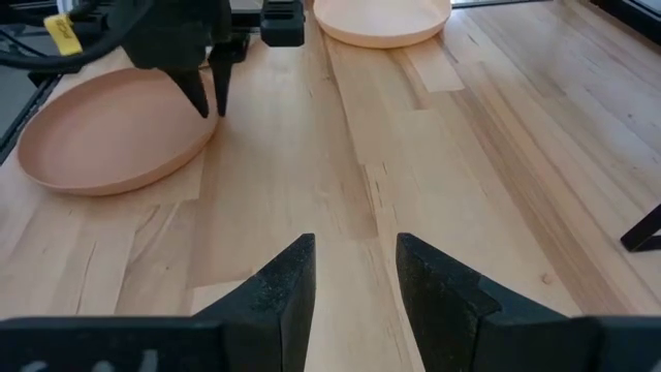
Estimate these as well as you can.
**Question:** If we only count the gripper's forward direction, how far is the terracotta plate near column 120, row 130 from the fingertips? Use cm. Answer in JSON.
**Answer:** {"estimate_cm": 23.5}

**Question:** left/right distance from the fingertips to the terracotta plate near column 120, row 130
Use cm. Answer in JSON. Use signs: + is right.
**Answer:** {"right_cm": -21.9}

